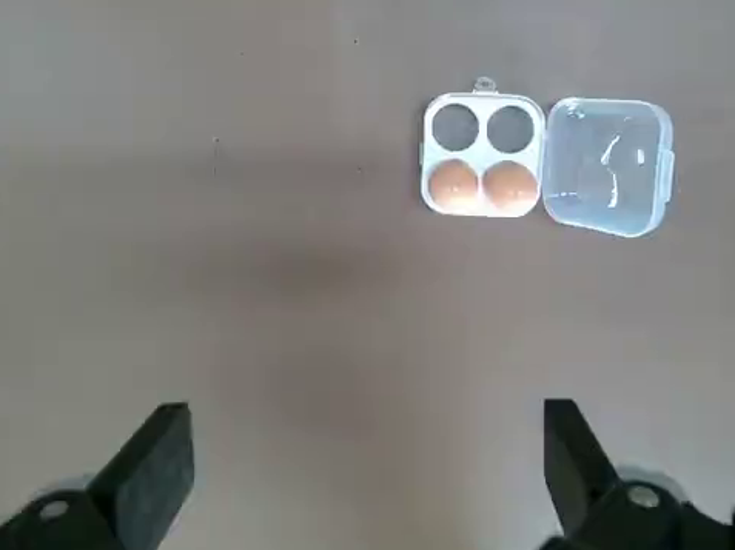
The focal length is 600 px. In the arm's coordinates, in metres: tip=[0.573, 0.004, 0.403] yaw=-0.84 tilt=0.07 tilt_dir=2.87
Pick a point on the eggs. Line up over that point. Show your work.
Eggs: at (510, 185)
Spot straight below the gripper: (424, 191)
Gap right in the image ≈ 0.073 m
Gap up in the image ≈ 0.007 m
Image right, in the arm's axes = (cos(yaw), sin(yaw)) = (cos(-0.84), sin(-0.84)) = (0.667, -0.745)
Image up, in the arm's axes = (-sin(yaw), cos(yaw)) = (0.745, 0.667)
Move = gap right · image right + gap up · image up = 0.073 · (0.667, -0.745) + 0.007 · (0.745, 0.667) = (0.054, -0.050) m
Target = tip + move = (0.573, 0.004) + (0.054, -0.050) = (0.627, -0.046) m
Distance to move = √(0.054² + (-0.050)²) = 0.074 m
Lined up already (within 0.02 m)? 0.074 ≥ 0.02, so no
